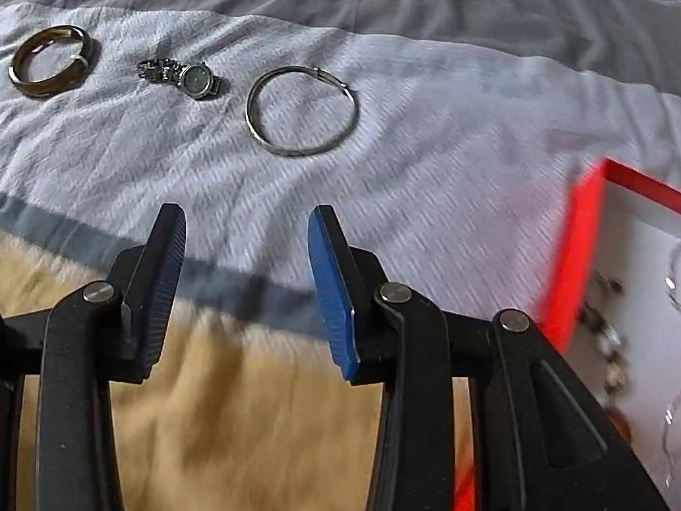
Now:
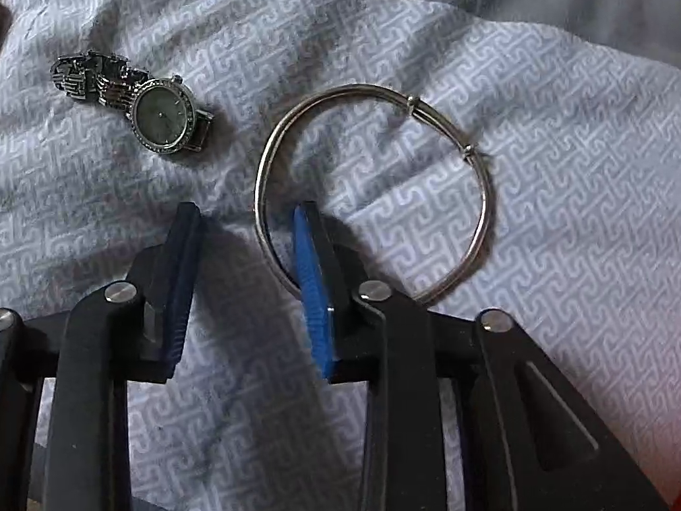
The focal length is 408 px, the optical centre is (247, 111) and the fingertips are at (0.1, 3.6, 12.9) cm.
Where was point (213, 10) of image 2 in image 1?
[220, 38]
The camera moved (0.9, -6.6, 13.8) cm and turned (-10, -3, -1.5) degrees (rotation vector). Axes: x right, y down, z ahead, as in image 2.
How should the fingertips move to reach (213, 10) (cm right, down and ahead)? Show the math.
Same point in image 1: (220, 38)
Lens distortion: small
With the camera's turn undone = (220, 38) rotated by (10, 3, 1.5) degrees = (244, -39)
Parallax in y = -39 - 10 = -49 px
Pixels from centre = -39 - 111 = -150 px
Depth = (focal length * move down - pixels from centre * move ahead) / parallax = (408 * (-6.6) - (-150) * 13.8) / (-49) = (-2692.8 - (-2070)) / (-49) = -622.8 / (-49) = 12.7 cm
Right of the camera = (x - centre x) * depth / focal length = (213 - 247) * 12.7 / 408 = -1.1 cm
Down from the camera = (y - centre y) * depth / focal length = (10 - 111) * 12.7 / 408 = -3.1 cm
From the fingertips = (right, down, depth) - fingertips = (-1.1, -3.1, 12.7) - (0.1, 3.6, 12.9) = (-1.2, -6.7, -0.2) cm
Would closing now pinch that exact spot? no
